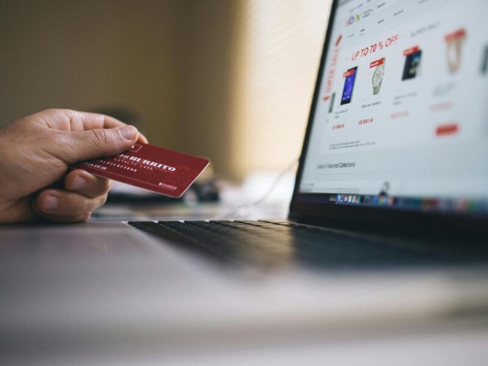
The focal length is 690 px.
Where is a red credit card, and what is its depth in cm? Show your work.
Pixel: (149, 168)
Endpoints: (72, 166), (202, 171)
Size in pixels = √((202 - 72)² + (171 - 166)²) = 130 px
Actual size ≈ 8.4 cm
Distance from the camera = focal length × actual size / size in pixels = 690 × 8.4 / 130 = 44.6 cm
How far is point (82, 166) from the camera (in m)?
0.454
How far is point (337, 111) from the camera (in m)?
0.447
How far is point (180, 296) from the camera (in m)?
0.257
